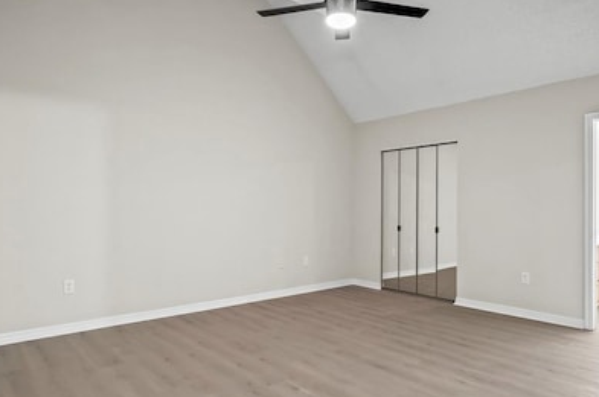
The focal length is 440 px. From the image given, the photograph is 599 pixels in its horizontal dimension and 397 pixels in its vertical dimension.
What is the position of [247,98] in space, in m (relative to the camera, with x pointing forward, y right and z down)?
(5.60, -0.64, -1.26)

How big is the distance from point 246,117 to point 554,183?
3.61 m

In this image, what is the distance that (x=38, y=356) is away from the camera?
363 centimetres

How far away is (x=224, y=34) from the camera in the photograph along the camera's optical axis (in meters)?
5.39

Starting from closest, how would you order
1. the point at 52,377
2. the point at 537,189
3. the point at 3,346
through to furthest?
the point at 52,377, the point at 3,346, the point at 537,189

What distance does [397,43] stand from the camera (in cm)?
514

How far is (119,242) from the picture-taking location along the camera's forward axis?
458 centimetres

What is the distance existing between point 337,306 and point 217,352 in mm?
1963

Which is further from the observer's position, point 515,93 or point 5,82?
point 515,93

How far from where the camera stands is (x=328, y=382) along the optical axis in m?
3.02

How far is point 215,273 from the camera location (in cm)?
526

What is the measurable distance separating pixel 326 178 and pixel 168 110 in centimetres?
249

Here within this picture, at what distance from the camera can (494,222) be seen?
503 cm

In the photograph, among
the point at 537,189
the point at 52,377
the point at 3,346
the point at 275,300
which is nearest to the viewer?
the point at 52,377

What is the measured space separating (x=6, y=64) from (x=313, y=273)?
4.21m

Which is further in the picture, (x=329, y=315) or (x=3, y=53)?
(x=329, y=315)

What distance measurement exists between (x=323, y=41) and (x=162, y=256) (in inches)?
133

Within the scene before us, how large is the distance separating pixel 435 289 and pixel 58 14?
209 inches

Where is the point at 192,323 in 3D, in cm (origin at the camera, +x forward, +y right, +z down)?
(459, -110, 130)

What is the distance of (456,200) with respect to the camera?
5511 mm

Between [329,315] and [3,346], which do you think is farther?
[329,315]

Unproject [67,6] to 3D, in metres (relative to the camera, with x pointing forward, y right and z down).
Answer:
(4.34, -2.19, -1.82)

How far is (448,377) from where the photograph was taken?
9.98 feet
